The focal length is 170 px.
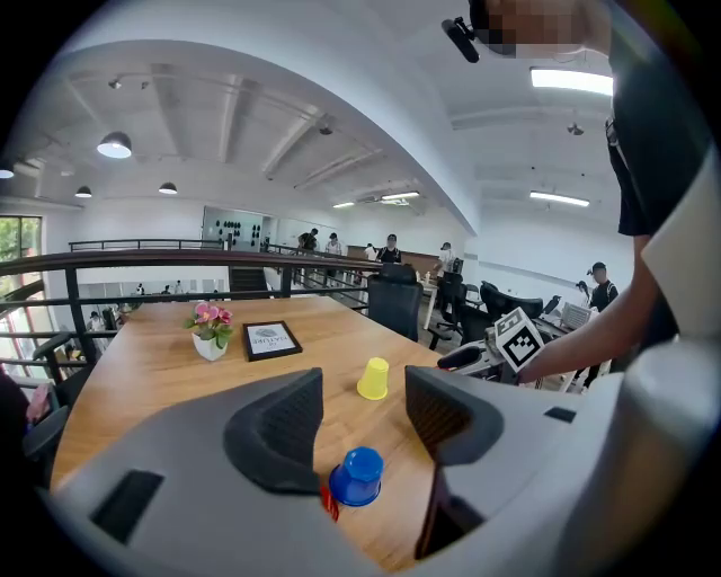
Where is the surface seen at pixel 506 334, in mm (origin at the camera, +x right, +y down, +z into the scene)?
(245, 80, 230)

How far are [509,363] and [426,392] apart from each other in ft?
0.870

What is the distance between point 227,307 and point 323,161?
4710 mm

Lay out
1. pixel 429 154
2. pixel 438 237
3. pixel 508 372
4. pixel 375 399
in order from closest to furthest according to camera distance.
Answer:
pixel 508 372, pixel 375 399, pixel 429 154, pixel 438 237

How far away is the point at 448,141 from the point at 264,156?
448.0 cm

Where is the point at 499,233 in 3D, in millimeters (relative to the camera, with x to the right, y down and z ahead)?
(3498, -1348, 3497)

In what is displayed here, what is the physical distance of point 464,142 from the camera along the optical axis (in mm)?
2191

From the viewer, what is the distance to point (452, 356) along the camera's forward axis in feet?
1.089

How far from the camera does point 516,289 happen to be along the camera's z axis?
336.6 centimetres

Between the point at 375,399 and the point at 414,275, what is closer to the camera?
the point at 375,399

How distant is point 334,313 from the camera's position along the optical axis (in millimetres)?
826

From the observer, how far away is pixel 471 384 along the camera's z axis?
5.7cm

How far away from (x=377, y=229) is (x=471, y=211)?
2974 millimetres

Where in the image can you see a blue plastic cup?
(362, 477)

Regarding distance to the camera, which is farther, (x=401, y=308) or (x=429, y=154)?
(x=429, y=154)

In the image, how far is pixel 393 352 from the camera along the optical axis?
0.563 meters

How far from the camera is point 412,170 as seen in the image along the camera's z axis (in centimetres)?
167.7

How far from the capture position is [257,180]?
446.2 cm
